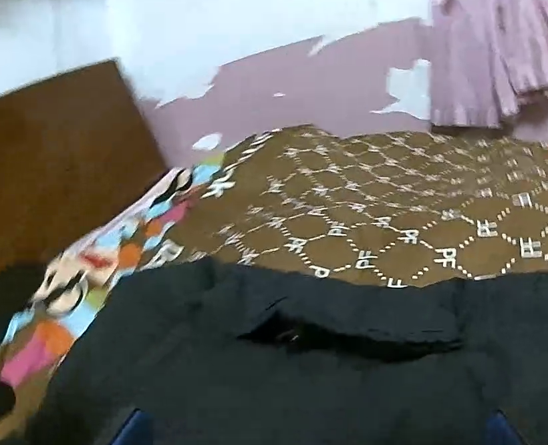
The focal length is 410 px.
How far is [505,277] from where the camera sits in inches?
13.48

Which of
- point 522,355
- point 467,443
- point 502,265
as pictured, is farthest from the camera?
point 502,265

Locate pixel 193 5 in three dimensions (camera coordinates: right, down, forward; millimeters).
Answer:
(-261, -685, 1147)

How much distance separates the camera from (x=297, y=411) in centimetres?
26.8

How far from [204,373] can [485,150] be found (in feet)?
2.49

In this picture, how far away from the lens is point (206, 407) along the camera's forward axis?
0.28 m

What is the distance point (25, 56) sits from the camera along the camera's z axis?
3.193 ft

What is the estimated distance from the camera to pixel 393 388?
270mm

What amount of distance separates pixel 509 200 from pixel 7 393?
1.878 ft

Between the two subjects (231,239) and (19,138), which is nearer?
(231,239)

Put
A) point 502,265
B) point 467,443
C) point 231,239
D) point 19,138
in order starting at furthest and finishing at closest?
point 19,138
point 231,239
point 502,265
point 467,443

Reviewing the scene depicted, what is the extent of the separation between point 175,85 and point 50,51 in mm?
440

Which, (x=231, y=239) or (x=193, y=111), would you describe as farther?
(x=193, y=111)

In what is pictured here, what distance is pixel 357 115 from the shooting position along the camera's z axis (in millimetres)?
1125

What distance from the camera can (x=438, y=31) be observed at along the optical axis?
2.934 ft

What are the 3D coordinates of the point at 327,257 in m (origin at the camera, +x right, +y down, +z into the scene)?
(0.069, 0.044, 0.526)

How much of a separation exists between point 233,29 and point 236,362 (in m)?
1.08

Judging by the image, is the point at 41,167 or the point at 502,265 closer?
the point at 502,265

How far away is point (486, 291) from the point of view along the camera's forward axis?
1.094ft

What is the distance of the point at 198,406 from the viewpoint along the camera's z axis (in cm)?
28.6

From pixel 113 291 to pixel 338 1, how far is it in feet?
3.06

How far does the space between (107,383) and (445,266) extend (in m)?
0.38

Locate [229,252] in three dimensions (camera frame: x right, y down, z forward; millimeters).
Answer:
(-63, 41, 579)
